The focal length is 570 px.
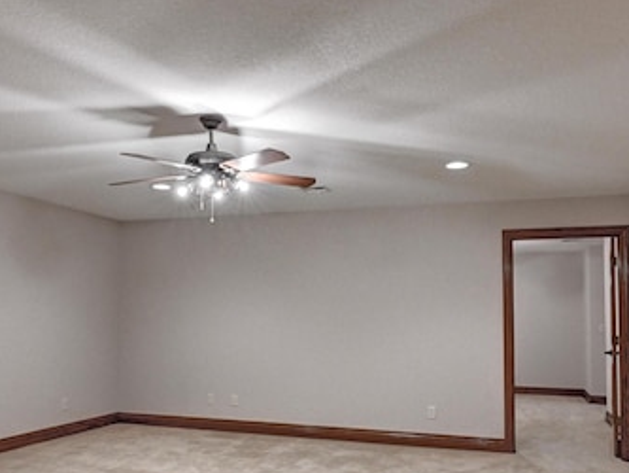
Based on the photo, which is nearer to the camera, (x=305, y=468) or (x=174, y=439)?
(x=305, y=468)

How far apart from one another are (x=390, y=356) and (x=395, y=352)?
0.23 feet

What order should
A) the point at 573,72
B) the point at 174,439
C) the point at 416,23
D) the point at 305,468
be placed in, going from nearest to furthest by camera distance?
the point at 416,23 < the point at 573,72 < the point at 305,468 < the point at 174,439

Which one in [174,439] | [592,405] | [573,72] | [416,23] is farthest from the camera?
[592,405]

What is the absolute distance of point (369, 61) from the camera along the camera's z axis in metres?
2.66

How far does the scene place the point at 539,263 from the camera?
9876 mm

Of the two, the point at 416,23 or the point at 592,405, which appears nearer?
the point at 416,23

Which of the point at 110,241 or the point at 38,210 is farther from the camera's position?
the point at 110,241

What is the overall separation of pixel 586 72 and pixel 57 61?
2439 mm

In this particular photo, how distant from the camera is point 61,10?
223 centimetres

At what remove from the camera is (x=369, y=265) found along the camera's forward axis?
6.05 meters

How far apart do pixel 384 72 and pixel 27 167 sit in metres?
3.12

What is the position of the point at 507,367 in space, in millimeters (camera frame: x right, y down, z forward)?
(1844, 1276, 5446)

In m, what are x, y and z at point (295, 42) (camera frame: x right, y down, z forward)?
(-0.08, -0.79, 2.49)

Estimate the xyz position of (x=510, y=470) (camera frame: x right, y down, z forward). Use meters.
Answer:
(1.64, 1.96, 4.66)

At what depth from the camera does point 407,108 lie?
3.26 meters

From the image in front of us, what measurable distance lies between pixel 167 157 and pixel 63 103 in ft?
3.79

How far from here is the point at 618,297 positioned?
5.34 meters

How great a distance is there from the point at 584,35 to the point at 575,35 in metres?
0.04

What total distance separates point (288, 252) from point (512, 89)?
3.71 metres

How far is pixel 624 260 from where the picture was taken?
17.3ft

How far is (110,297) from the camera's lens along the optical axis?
6.83 metres

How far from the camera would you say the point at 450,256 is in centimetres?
581
